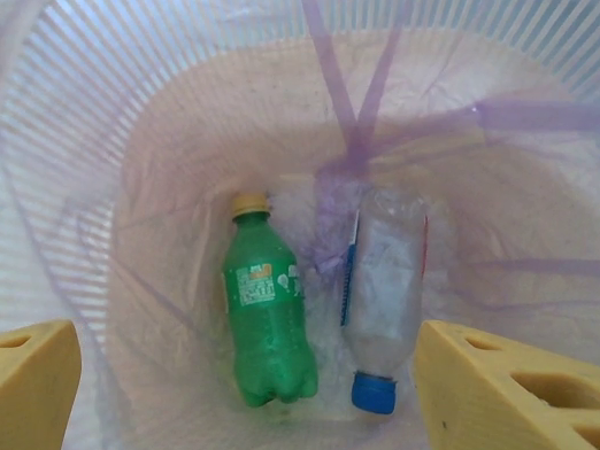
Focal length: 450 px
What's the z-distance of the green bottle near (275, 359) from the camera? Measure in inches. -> Roughly 12.7in from the viewpoint.
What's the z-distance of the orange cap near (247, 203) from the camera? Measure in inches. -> Roughly 15.1in from the viewpoint.
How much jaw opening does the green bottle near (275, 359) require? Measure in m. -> About 0.057m across.
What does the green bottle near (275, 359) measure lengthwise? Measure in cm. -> That's around 15.9cm.
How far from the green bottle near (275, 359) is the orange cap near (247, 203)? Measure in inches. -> Roughly 4.9in in a straight line.
